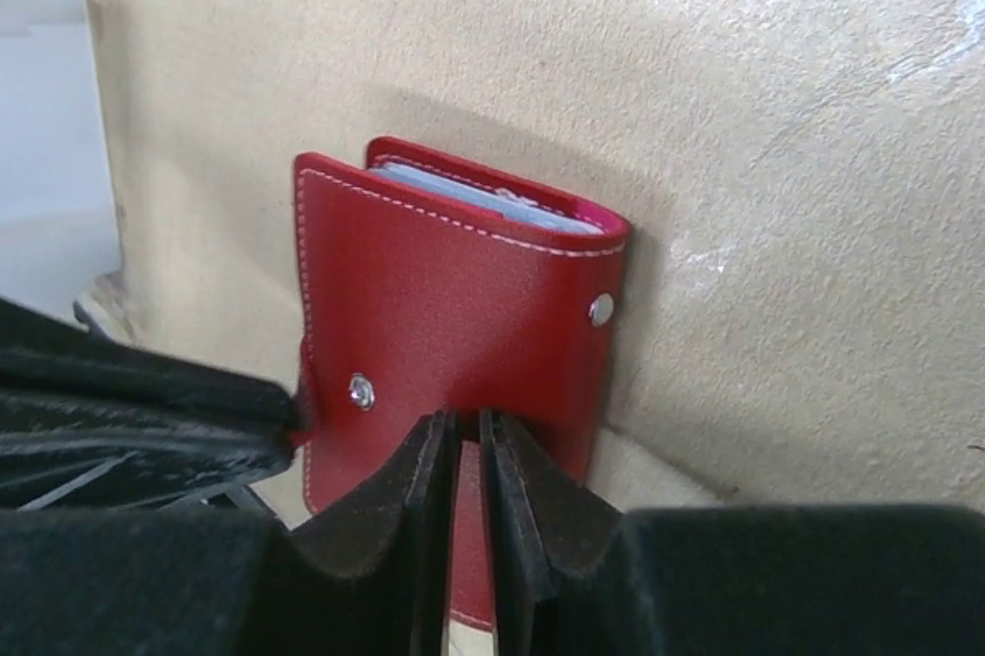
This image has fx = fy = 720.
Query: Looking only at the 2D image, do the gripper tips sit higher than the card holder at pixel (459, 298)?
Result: No.
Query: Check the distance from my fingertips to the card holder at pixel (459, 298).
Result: About 3.0 cm.
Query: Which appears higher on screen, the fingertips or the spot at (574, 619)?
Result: The fingertips.
